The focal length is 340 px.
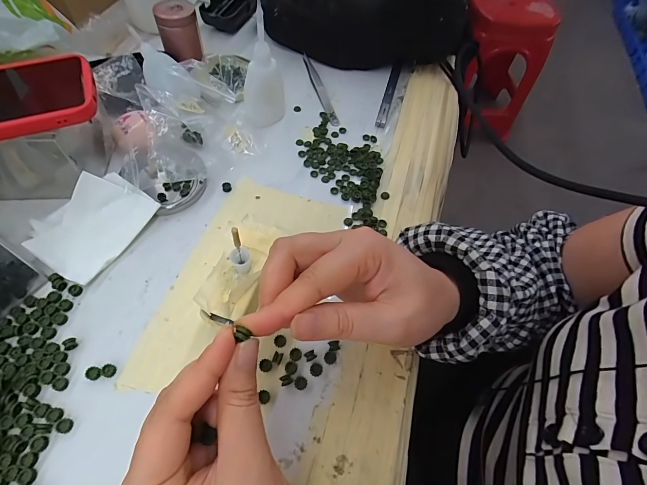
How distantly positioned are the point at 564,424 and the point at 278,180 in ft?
0.920

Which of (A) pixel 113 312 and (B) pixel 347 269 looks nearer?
(B) pixel 347 269

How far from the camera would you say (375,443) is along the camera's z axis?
22.7 centimetres

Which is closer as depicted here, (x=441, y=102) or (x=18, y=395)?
(x=18, y=395)

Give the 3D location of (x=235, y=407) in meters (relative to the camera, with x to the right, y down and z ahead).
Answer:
(-0.040, 0.075, 0.153)

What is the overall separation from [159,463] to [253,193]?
0.232m

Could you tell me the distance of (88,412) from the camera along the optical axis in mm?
220

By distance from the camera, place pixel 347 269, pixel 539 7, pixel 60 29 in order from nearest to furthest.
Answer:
pixel 347 269 < pixel 60 29 < pixel 539 7

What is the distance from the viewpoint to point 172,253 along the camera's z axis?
28.2 cm

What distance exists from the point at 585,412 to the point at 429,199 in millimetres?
202

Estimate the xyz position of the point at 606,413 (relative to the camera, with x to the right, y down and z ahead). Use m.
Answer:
(0.158, 0.096, 0.201)

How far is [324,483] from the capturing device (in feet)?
0.700

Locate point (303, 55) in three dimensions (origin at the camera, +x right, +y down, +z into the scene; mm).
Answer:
(-27, -245, 441)

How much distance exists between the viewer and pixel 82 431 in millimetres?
215

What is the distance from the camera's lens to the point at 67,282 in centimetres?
25.7

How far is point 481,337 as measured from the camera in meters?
0.228

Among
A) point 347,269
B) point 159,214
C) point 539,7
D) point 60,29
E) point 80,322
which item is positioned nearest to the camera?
point 347,269

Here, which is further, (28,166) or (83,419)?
(28,166)

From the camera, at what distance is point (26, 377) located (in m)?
0.221

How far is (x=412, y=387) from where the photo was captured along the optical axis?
0.249 metres

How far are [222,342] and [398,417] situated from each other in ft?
0.481

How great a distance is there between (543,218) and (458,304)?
0.193 meters

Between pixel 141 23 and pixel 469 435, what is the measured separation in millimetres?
612
